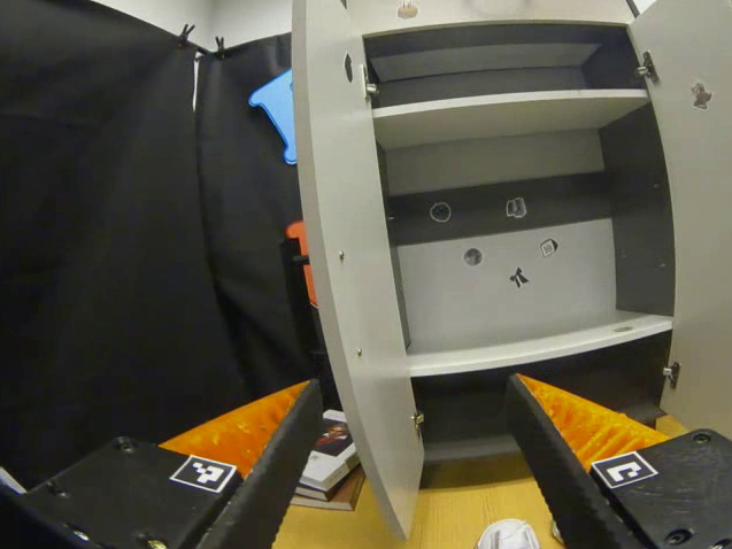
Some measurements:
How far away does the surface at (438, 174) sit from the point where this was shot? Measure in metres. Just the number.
0.670
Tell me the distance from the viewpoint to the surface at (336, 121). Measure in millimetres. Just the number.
320
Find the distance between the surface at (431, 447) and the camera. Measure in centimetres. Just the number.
57.8
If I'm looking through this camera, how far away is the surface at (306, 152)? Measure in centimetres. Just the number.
26.5
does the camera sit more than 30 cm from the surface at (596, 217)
yes
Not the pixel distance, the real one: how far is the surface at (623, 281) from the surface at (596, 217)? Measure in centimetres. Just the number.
16.3
